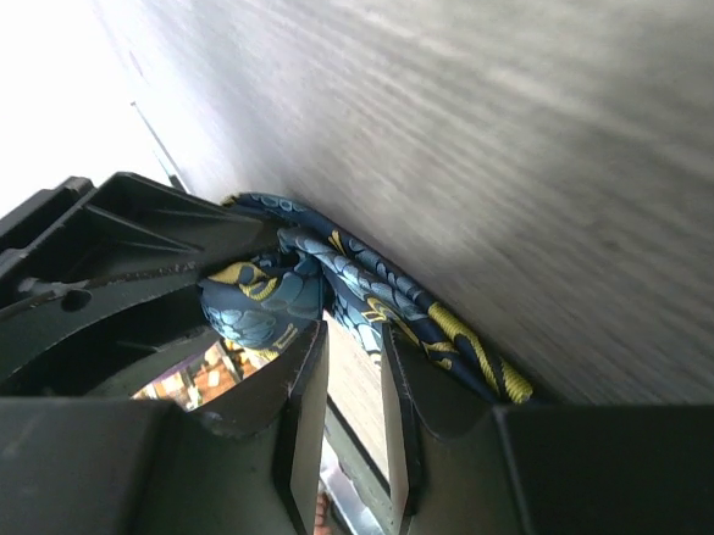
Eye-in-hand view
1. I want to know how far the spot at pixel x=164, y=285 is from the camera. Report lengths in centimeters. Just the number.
17.5
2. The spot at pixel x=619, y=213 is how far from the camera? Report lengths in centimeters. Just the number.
6.1
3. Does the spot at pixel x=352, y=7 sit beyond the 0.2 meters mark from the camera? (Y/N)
N
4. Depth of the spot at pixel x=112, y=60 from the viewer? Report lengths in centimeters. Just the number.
69.4
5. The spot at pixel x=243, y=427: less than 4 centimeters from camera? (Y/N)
N
